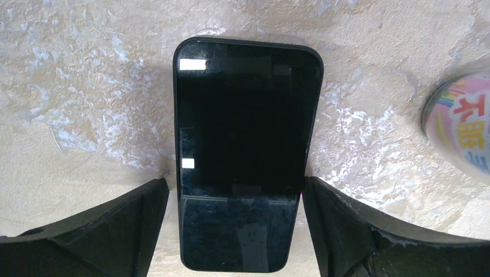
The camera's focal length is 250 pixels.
(1) How far is the black phone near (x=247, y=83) from my fingertips in cm? Round it.
Solution: approx. 6 cm
